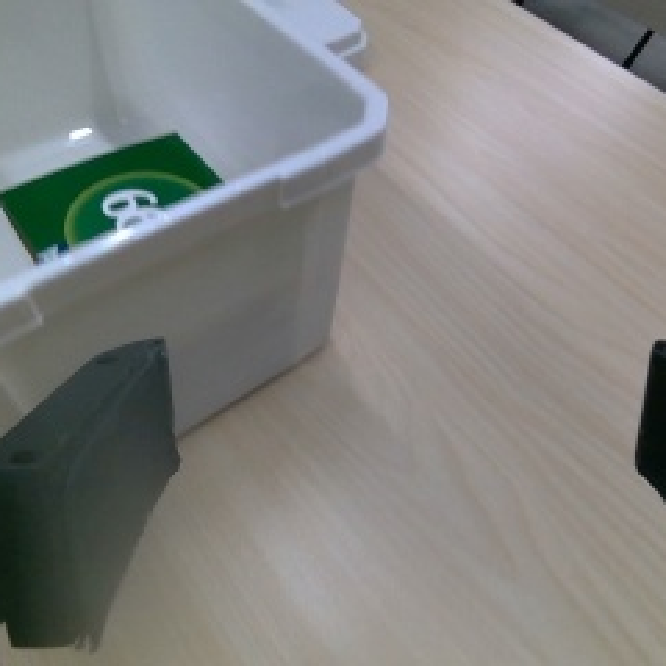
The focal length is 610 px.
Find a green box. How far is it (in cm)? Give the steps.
Position in the image: (112, 192)
Edges: (15, 229), (202, 159)
Size in the image = √((202 - 15)² + (229 - 159)²) = 200 px
Real size ≈ 7.4 cm
Depth = focal length · real size / size in the image = 610 · 7.4 / 200 = 22.6 cm
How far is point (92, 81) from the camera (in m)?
0.34
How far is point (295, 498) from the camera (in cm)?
24.4
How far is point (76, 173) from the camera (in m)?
0.23
